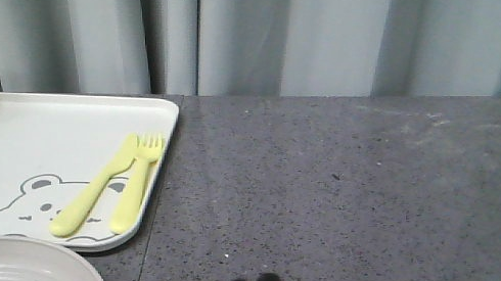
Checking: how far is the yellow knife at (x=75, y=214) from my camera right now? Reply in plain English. The range from the camera to the yellow knife at (x=75, y=214) is 42.3 cm.
